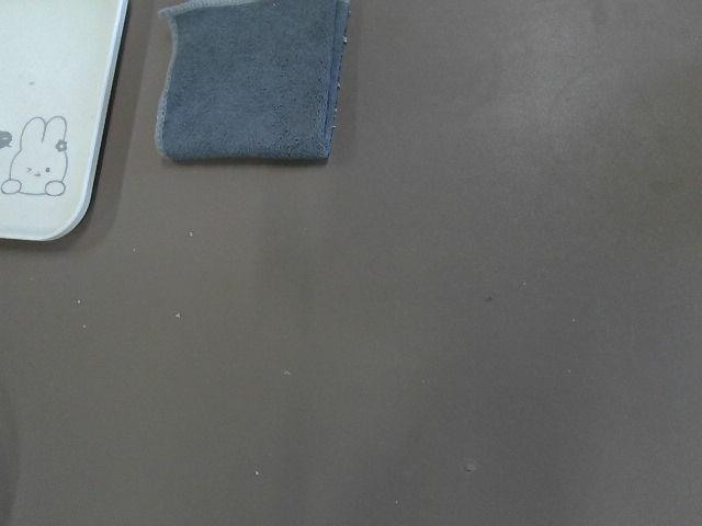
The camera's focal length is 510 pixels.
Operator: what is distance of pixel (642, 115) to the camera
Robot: 28.9 centimetres
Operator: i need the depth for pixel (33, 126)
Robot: 39.5 centimetres
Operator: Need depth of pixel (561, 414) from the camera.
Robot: 27.3 centimetres
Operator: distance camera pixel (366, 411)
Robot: 29.8 centimetres
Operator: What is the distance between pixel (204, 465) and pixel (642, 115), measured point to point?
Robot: 33.4 centimetres
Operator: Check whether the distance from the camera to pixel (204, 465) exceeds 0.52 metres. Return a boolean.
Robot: false
